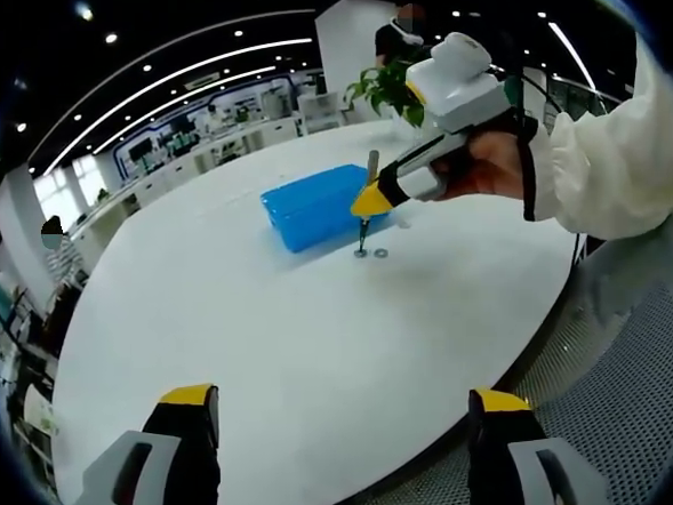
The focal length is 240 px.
**Which sits closer to the camera, pixel x=181, y=237 or pixel x=161, y=178, in this frame?
A: pixel x=161, y=178 B: pixel x=181, y=237**
B

**What's the range from the camera to pixel x=309, y=229?
A: 0.516m B: 0.298m**
B

**I'm trying to figure out if pixel x=294, y=386 or pixel x=233, y=166 is closer to the camera. Which?
A: pixel x=233, y=166 B: pixel x=294, y=386**
B

**Pixel x=454, y=435 or pixel x=451, y=355, which one's closer?
A: pixel x=451, y=355 B: pixel x=454, y=435**
B

**From pixel x=451, y=355, how far is pixel x=233, y=166?
A: 0.597m B: 0.376m C: 0.946m D: 0.237m**
C

**Pixel x=181, y=237 and pixel x=454, y=435: distance?
A: 0.259m B: 0.123m C: 0.542m**
C

